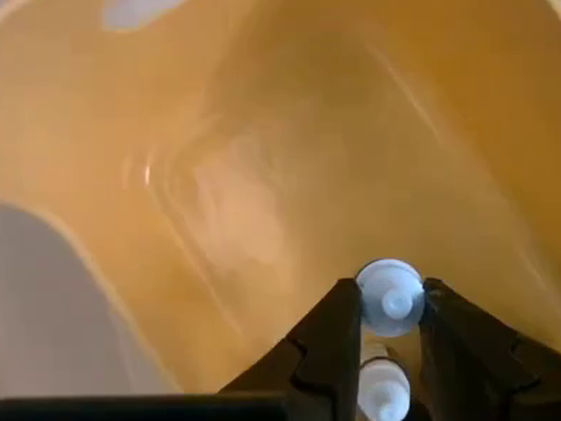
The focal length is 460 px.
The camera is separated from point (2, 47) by twelve centimetres.
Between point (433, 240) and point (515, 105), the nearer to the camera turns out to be point (515, 105).
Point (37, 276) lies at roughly nineteen centimetres from the camera.
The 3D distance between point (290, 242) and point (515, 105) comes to nine centimetres.
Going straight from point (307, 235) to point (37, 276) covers eleven centimetres.
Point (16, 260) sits twenty centimetres from the camera.
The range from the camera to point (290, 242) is eighteen centimetres.
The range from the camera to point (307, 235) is eighteen centimetres.
